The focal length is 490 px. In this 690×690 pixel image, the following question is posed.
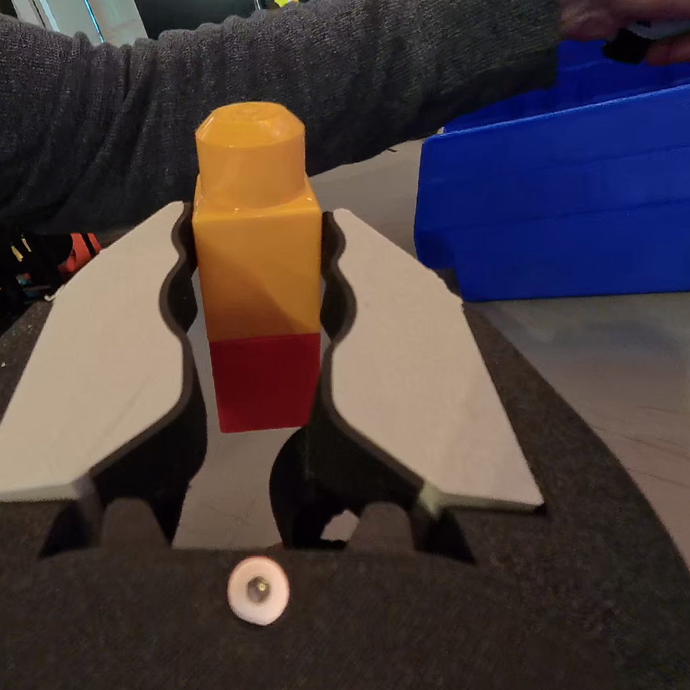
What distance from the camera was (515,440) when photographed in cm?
7.8

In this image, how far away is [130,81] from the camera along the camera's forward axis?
0.265m

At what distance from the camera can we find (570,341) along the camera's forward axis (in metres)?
0.258

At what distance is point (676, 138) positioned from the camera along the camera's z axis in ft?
0.697

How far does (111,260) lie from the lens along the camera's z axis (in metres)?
0.094

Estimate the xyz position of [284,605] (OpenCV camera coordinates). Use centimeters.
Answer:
(-0.7, 2.5, 5.4)

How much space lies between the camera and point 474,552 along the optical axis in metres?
0.066

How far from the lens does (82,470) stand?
62mm

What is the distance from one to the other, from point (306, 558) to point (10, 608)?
0.030m

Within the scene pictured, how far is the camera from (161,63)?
266 mm

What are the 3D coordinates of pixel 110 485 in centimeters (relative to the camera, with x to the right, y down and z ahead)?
(-3.1, 1.8, 6.3)

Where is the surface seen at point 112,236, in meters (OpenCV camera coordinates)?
(-1.040, -0.480, 1.974)

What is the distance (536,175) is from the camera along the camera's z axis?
0.763ft

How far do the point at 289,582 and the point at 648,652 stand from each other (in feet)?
0.119
